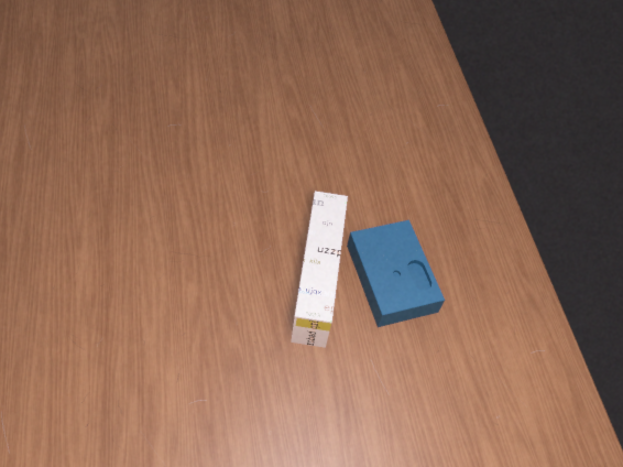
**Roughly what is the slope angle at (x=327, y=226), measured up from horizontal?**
0 deg

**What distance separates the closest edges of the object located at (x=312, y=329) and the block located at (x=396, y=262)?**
9mm

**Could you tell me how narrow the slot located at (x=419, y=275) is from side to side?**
18mm

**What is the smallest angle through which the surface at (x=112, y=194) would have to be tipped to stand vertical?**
90 deg

